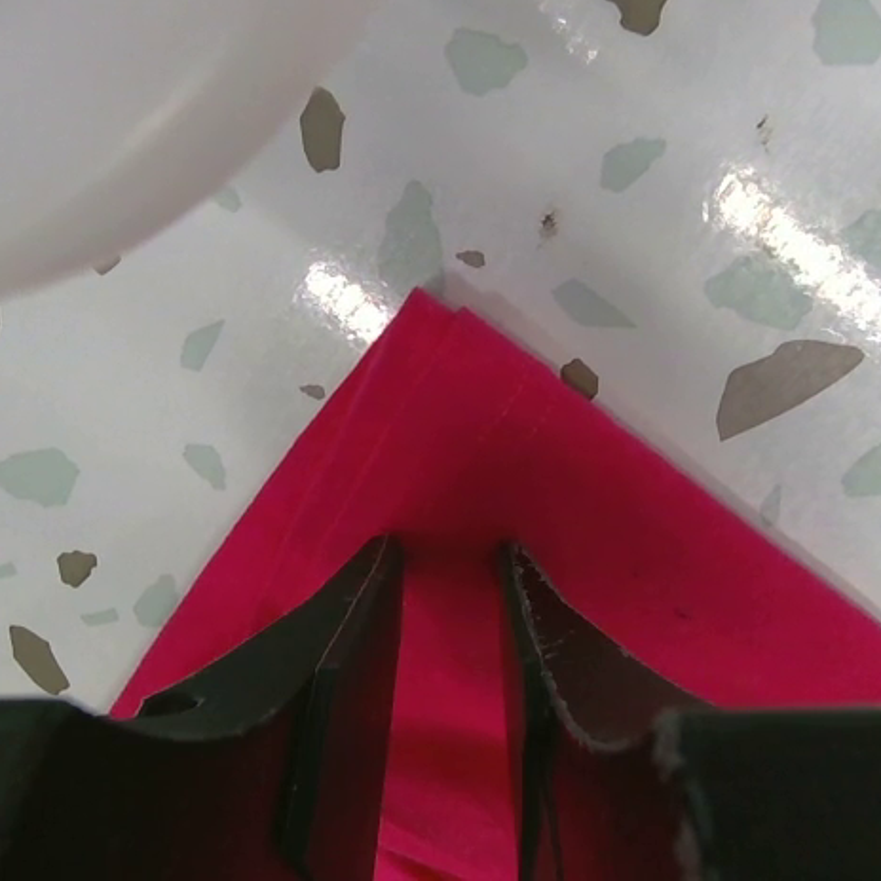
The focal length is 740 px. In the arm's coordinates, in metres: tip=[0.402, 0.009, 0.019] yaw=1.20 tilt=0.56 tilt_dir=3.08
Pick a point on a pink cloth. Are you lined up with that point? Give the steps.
Pink cloth: pixel (629, 540)
Where the gripper would land: (451, 547)
Gap right in the picture ~ 0.036 m
Gap up in the picture ~ 0.004 m
Picture right, in the arm's axes = (cos(yaw), sin(yaw)) = (cos(1.20), sin(1.20)) = (0.362, 0.932)
Picture up, in the arm's axes = (-sin(yaw), cos(yaw)) = (-0.932, 0.362)
Move = gap right * picture right + gap up * picture up = 0.036 * (0.362, 0.932) + 0.004 * (-0.932, 0.362) = (0.009, 0.035) m
Goal = tip + move = (0.402, 0.009) + (0.009, 0.035) = (0.411, 0.044) m
Distance to move = sqrt(0.009**2 + 0.035**2) = 0.036 m
Lined up (within 0.02 m)? 0.036 >= 0.02, so no
